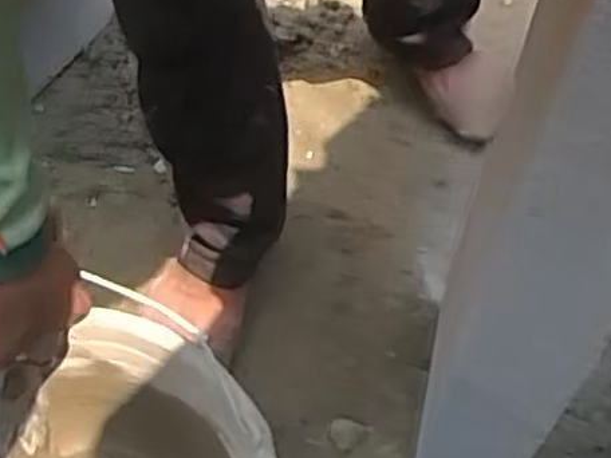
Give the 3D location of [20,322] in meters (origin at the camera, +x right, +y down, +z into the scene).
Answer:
(-0.176, 0.057, 0.516)

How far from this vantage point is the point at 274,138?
852 millimetres

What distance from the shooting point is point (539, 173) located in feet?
1.470

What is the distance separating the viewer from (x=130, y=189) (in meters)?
0.985

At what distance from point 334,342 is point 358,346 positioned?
2.4 centimetres

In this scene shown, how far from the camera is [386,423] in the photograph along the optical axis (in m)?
0.873

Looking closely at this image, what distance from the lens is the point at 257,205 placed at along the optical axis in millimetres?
857

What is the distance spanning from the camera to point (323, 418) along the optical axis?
872 mm

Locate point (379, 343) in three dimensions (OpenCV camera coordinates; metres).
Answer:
(0.066, 0.111, 0.915)

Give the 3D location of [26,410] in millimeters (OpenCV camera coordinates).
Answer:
(-220, 140, 662)

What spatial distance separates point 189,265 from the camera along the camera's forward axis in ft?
2.923

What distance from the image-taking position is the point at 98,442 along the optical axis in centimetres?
75.1

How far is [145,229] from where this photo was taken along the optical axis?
96.2 cm
